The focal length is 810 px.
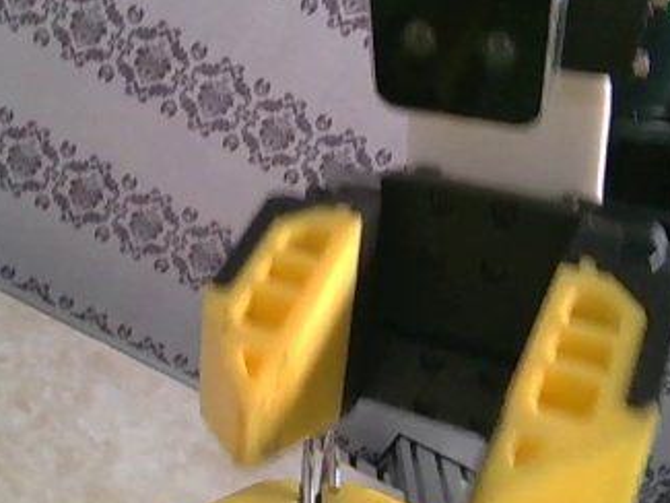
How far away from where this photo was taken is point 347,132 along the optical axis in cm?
69.2

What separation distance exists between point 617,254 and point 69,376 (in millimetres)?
503

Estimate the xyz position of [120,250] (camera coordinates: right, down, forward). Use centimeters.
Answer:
(-19.4, -0.1, 72.9)

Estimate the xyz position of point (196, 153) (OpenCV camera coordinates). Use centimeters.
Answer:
(-12.0, -8.5, 69.7)

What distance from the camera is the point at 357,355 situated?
0.217 metres

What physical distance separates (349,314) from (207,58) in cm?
50.9

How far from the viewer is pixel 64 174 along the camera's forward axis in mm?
701

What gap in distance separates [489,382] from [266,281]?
71mm

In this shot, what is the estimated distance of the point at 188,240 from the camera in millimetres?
726

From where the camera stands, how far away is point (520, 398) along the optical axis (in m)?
0.155

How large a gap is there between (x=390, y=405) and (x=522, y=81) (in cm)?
9.8

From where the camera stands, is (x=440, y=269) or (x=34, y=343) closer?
(x=440, y=269)

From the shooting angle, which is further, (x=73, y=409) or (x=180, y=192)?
(x=180, y=192)

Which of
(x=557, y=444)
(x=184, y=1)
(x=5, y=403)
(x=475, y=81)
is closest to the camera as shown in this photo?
(x=557, y=444)

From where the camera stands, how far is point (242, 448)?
0.158 m

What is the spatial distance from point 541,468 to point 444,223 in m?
0.079

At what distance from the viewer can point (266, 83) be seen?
0.675 m

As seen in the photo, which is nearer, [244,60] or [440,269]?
[440,269]

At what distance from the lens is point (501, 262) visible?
8.11 inches

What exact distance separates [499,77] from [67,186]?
0.590 m

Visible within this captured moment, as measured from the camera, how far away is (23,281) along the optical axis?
738 mm

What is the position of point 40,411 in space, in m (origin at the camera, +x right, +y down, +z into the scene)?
(-0.203, 0.110, 0.552)

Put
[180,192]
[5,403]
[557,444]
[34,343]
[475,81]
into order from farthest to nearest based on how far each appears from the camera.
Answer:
[180,192]
[34,343]
[5,403]
[475,81]
[557,444]
